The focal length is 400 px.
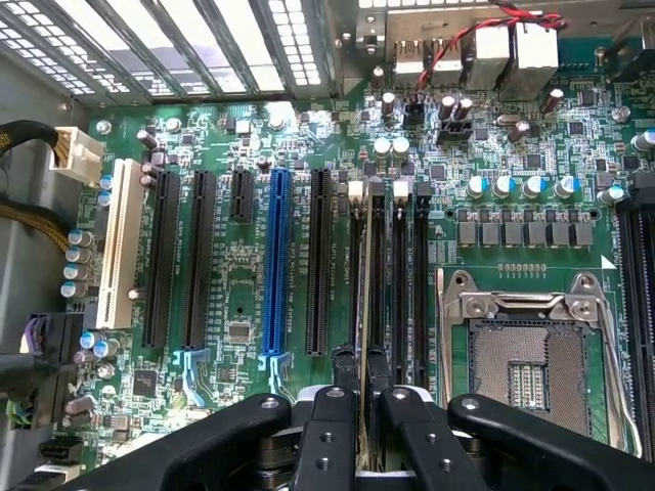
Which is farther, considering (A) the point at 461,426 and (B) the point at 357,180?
(B) the point at 357,180

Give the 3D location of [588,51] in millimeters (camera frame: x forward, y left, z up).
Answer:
(192, -127, 96)

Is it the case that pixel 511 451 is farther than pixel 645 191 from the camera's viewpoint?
No

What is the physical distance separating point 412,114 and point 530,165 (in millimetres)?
62

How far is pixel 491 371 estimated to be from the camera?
0.180 meters

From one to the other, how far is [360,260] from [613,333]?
0.117m

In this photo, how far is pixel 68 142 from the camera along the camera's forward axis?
198mm

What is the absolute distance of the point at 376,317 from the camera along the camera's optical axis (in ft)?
0.620

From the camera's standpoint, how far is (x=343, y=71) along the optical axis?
21.0cm

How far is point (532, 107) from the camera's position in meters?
0.199

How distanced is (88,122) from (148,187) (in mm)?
62

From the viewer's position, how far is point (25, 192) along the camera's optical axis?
19.5 centimetres

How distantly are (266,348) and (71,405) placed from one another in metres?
0.099

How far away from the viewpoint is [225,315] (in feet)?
0.661

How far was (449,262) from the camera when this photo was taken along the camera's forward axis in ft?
0.629

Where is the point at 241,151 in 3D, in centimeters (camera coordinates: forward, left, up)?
(21.4, 4.6, 5.2)

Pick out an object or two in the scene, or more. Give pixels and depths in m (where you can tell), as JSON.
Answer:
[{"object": "open processor socket", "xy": [527, 358], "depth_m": 0.179}, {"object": "ram", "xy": [363, 277]}, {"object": "motherboard", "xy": [236, 308], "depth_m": 0.201}, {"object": "white latch", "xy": [355, 188], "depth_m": 0.183}]

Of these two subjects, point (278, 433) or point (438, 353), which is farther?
point (438, 353)
